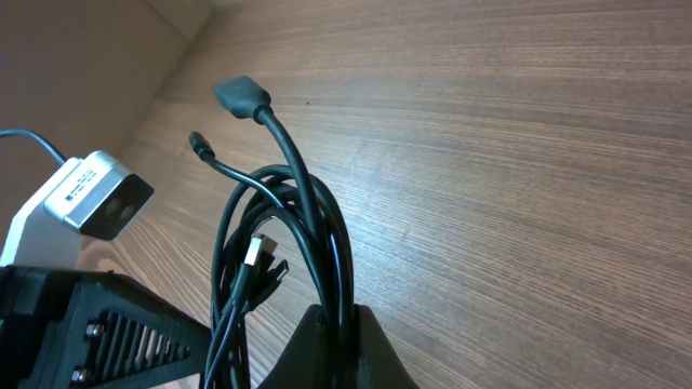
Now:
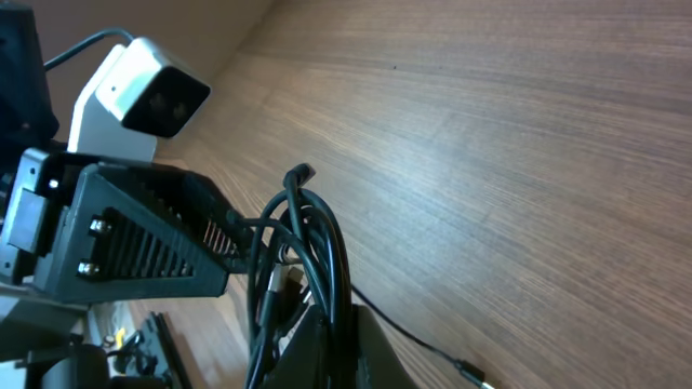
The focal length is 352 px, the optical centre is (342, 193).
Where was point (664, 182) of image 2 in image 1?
[541, 182]
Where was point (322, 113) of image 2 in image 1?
[244, 154]
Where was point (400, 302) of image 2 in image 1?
hidden
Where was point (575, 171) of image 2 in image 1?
[473, 182]
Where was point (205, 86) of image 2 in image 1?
moved
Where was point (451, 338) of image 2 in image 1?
hidden
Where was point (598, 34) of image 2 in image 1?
[474, 59]
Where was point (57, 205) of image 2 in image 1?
moved
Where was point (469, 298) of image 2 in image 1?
[400, 316]
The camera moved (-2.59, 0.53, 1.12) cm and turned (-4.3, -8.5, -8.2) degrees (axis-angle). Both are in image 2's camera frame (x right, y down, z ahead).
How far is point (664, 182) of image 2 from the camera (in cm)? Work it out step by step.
Same point in image 1: (541, 182)
Lens distortion: small
Corrected for the turn = (541, 182) rotated by (4.3, 8.5, 8.2) degrees = (619, 189)
Shift in x = 619 - 664 = -45 px
Pixels from centre = 619 - 342 = 277 px
Depth = (focal length · move right - pixels from centre · move ahead) / shift = (352 · (-2.59) - 277 · 1.12) / (-45) = (-911.68 - 310.24) / (-45) = -1221.92 / (-45) = 27.2 cm
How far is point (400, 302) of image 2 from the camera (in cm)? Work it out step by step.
Same point in image 1: hidden, so can't triangulate
Estimated depth ≈ 33.3 cm
